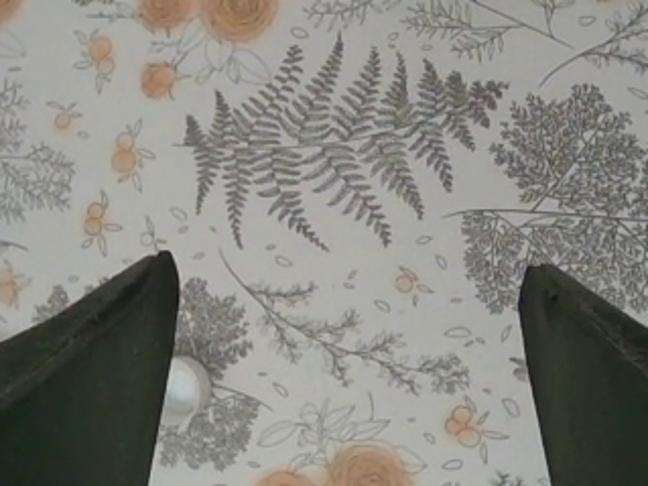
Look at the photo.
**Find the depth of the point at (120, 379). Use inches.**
approximately 4.5 inches

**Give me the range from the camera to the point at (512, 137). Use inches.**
approximately 13.7 inches

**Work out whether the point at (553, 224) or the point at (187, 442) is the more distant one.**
the point at (187, 442)

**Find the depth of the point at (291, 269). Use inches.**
approximately 14.9 inches

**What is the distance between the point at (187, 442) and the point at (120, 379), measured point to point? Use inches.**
approximately 11.5 inches

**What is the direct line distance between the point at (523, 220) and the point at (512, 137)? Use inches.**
approximately 1.5 inches

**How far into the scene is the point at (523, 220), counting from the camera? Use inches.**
approximately 13.7 inches

